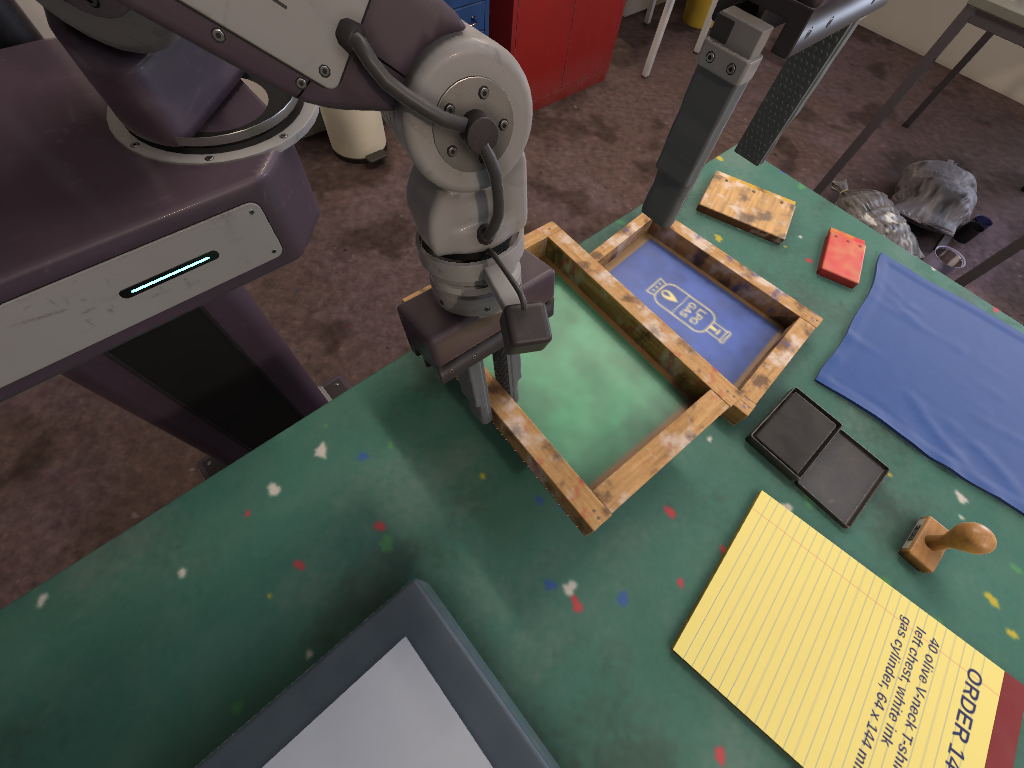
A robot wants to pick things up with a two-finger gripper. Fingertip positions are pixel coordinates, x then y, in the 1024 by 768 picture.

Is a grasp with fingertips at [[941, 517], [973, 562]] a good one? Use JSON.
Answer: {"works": true}

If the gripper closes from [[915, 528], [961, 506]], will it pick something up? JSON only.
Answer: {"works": false, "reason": "slips"}

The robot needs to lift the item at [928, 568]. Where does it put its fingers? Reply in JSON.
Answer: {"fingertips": [[951, 509], [961, 571]]}

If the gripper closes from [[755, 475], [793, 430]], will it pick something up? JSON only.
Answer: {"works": false, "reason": "finger_hits_object"}

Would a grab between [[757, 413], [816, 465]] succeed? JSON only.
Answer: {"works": true}

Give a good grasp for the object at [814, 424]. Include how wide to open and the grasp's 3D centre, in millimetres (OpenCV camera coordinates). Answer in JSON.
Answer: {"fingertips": [[758, 412], [820, 459]], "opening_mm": 89, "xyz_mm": [354, 66, 537]}

